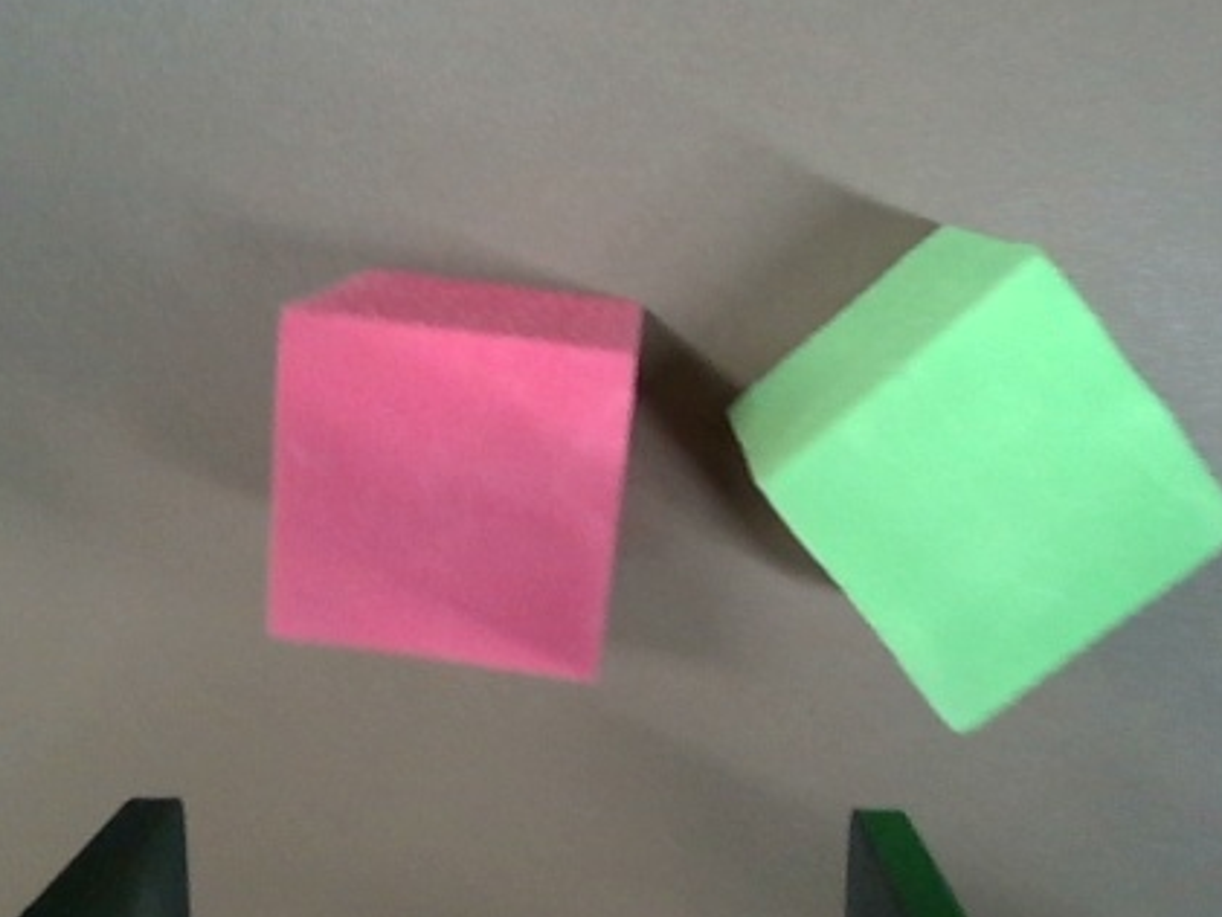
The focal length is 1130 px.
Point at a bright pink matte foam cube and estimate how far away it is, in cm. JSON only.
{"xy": [454, 413], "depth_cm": 18.9}
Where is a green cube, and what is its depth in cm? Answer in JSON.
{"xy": [965, 451], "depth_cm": 18.5}
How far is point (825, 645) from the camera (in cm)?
25.9
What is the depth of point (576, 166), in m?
0.236
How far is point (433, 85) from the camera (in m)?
0.233
